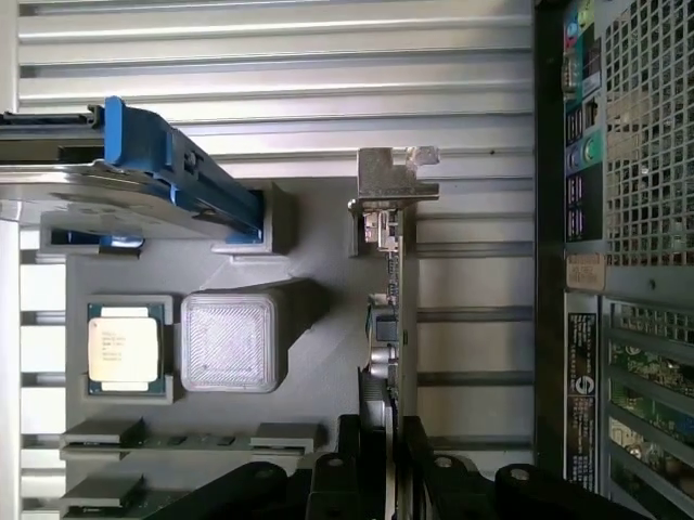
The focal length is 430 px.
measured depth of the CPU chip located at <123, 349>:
0.23 m
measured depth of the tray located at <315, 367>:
0.25 m
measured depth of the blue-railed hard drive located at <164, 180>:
0.11 m
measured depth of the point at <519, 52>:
0.24 m
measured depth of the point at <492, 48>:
0.24 m
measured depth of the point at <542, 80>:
0.23 m
